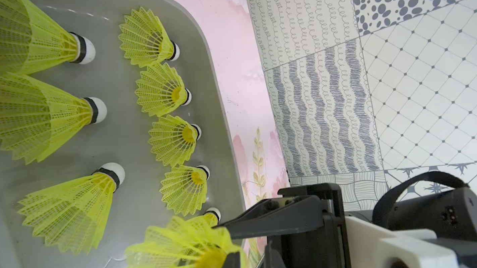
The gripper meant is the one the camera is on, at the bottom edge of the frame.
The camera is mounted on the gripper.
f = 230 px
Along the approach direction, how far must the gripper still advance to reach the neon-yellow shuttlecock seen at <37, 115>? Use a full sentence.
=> Along the gripper's pointing direction, the neon-yellow shuttlecock seen at <37, 115> lies ahead of the fingertips by 10.4 centimetres.
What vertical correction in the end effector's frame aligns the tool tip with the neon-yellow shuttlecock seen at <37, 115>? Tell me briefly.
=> The gripper should go 2.2 centimetres up.
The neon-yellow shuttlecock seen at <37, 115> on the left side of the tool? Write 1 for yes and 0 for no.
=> 1
